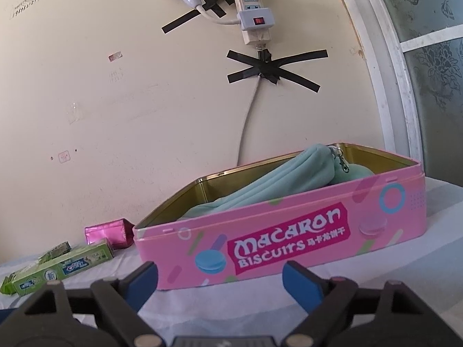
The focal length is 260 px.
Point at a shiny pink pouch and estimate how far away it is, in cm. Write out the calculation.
Location: (107, 234)
Edge pixels: (107, 222), (114, 250)
Apparent size = sqrt((114 - 107)^2 + (250 - 222)^2) = 29 px
True size: about 5.0 cm
Depth = focal length * true size / apparent size = 260 * 5.0 / 29 = 44.8 cm
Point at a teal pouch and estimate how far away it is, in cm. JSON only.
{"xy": [269, 185], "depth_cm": 24.7}
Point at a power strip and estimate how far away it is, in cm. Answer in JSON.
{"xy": [253, 14], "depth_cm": 36.6}
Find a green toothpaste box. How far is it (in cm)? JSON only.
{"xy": [62, 270], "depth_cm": 34.4}
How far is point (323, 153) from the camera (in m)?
0.24
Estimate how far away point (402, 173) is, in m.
0.17
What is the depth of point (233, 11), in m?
0.41
